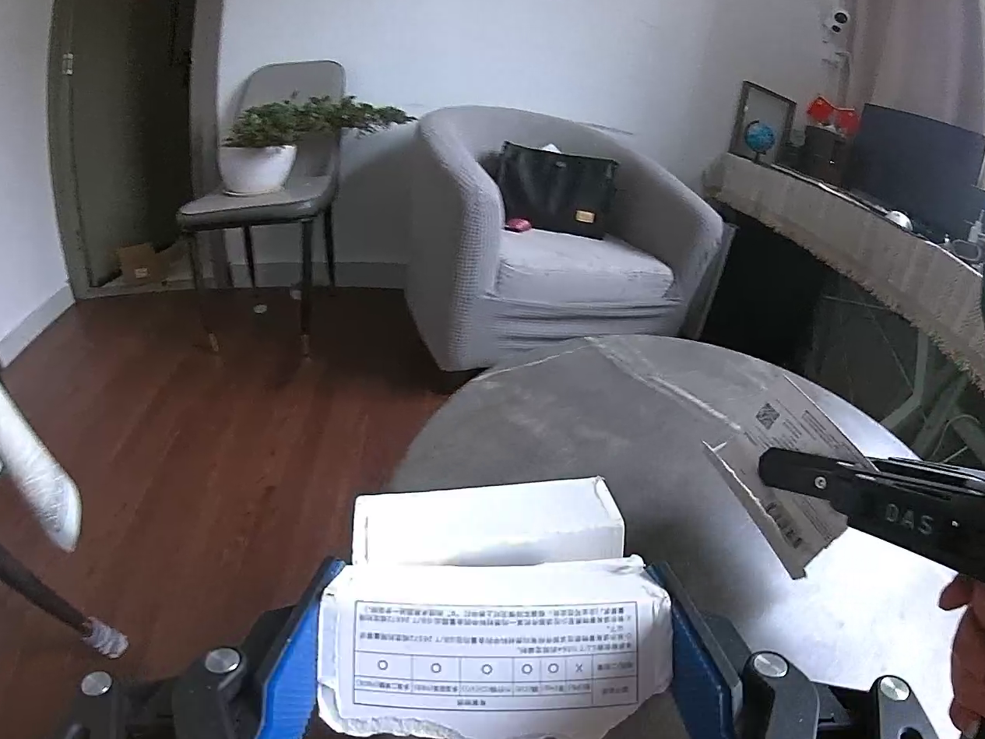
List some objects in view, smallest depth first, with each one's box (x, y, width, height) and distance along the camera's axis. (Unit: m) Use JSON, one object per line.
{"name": "torn cardboard piece", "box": [705, 377, 169, 202], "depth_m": 0.201}
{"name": "grey armchair", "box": [406, 107, 318, 264], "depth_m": 0.921}
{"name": "green potted plant", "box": [219, 95, 196, 100], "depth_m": 0.957}
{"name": "grey chair", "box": [178, 61, 167, 291], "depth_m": 1.047}
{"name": "black handbag", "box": [498, 142, 121, 97], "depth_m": 1.123}
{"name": "picture frame", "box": [729, 81, 68, 81], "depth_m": 1.158}
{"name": "blue globe", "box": [744, 121, 33, 34], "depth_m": 1.183}

